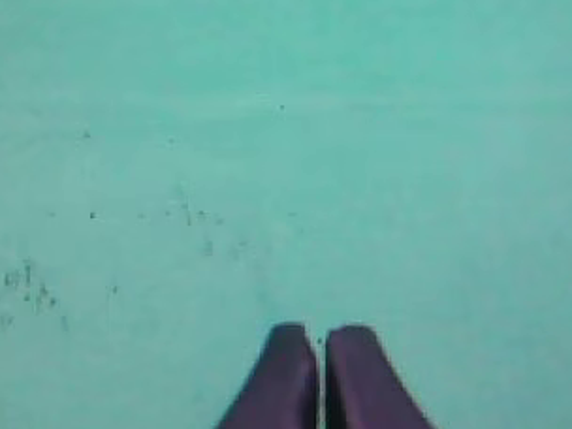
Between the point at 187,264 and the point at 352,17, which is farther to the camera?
the point at 352,17

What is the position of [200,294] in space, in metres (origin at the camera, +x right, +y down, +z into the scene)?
(-0.028, 0.026, 0.313)

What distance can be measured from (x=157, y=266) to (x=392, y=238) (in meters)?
0.082

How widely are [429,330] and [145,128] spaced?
15.9 centimetres

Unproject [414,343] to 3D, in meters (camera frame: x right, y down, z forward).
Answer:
(0.039, 0.039, 0.283)

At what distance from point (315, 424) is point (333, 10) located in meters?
0.355

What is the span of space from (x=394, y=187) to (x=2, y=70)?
0.209m

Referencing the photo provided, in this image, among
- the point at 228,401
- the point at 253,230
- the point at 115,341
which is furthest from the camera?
the point at 253,230

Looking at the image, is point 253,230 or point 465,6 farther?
point 465,6

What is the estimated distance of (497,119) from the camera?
35.1 centimetres

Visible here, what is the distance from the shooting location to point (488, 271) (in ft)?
0.978

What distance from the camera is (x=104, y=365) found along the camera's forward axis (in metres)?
0.298

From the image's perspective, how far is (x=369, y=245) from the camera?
1.034 feet

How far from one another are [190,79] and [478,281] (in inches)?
6.74

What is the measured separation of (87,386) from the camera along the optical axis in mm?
293

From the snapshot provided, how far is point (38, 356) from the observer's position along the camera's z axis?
0.305 m

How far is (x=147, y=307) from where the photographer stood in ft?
1.026

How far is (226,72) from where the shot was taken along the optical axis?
405mm

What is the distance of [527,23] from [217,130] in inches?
5.65

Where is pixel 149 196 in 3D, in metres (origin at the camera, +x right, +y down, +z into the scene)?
(-0.052, -0.007, 0.353)

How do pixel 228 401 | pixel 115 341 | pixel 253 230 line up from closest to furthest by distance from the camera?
pixel 228 401, pixel 115 341, pixel 253 230

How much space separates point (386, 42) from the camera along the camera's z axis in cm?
40.1
